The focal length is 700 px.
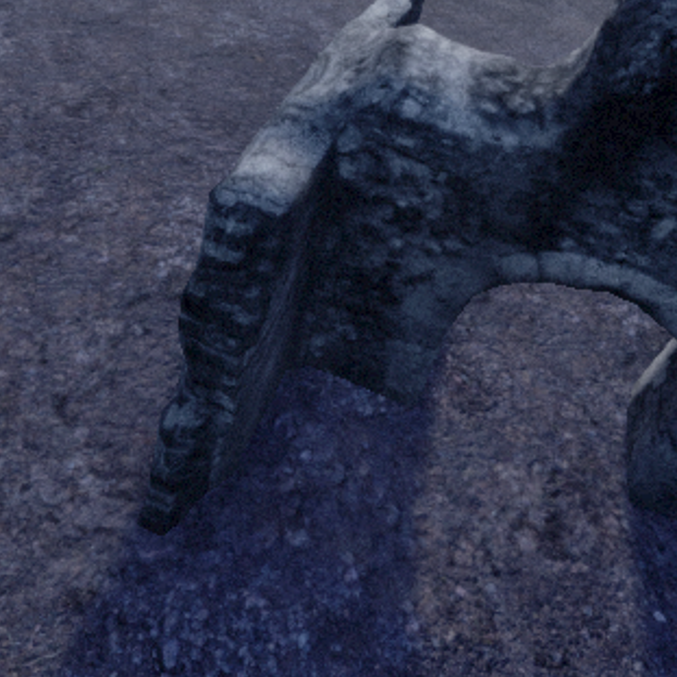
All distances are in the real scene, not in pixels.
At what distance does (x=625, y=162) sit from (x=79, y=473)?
297 centimetres

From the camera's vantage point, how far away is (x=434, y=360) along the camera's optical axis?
4260 mm

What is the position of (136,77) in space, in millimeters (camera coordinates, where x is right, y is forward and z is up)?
(-1879, 6039, 2427)

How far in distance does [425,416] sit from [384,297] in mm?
865

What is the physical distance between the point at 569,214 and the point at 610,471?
1.88 m

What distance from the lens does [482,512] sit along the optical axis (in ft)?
13.1

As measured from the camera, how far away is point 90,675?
3140 mm

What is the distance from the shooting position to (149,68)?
20.3 ft

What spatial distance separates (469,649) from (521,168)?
2.21m

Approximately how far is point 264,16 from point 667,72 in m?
5.90

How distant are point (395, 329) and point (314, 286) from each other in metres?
0.53

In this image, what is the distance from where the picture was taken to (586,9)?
932cm

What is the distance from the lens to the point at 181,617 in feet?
11.0

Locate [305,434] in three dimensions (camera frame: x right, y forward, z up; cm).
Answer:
(-19, 407, -50)

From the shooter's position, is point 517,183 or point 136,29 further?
point 136,29

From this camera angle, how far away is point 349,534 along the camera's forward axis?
3.77 m

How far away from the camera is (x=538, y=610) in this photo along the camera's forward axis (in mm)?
3744

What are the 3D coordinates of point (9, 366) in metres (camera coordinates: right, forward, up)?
(-1.86, 3.93, -0.13)

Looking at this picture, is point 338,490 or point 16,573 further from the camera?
point 338,490

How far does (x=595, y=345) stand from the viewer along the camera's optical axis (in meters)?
5.01

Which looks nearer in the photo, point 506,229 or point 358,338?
point 506,229

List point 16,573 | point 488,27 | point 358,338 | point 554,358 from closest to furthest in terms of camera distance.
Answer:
point 16,573, point 358,338, point 554,358, point 488,27

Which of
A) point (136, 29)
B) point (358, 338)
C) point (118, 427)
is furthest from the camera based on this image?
point (136, 29)
